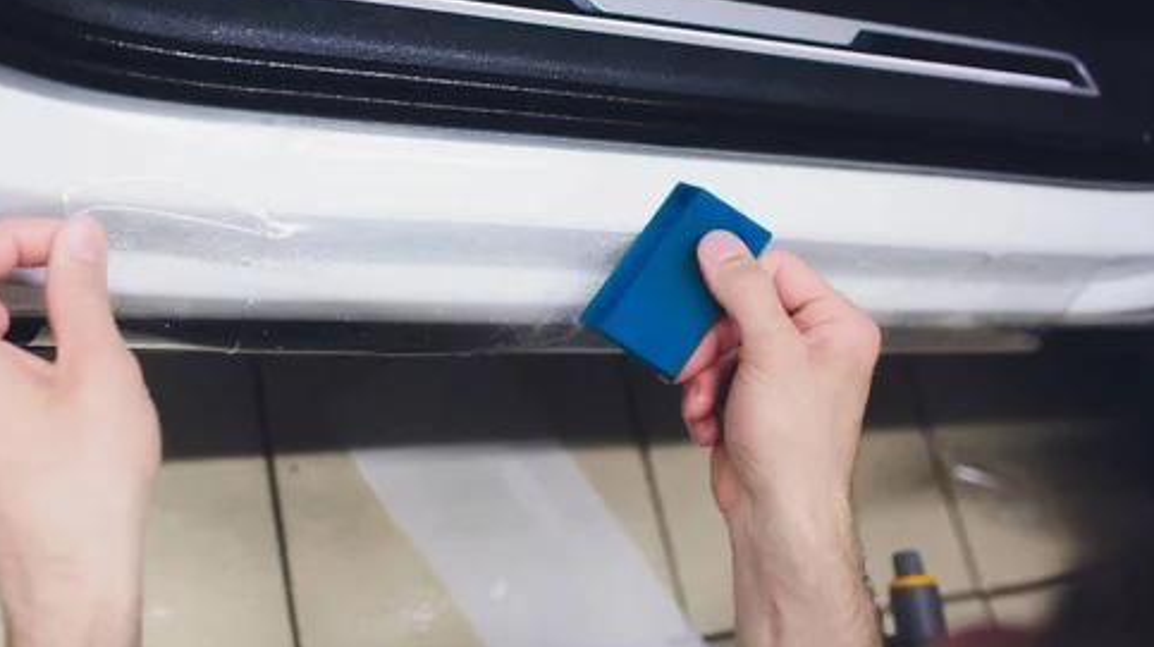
dist the chrome trim strip seen at x=653, y=8 to the spot at x=175, y=182 - 29.4 cm.
3D dist the spot at x=27, y=387 to the blue plastic tool seen at x=667, y=280 - 32.8 cm.
spatial distance the spot at x=194, y=113 to the spot at x=96, y=192 - 6.1 cm.
the spot at x=194, y=113 camera distance - 88.1 cm.
the chrome trim strip distance to camera - 101.3 cm.
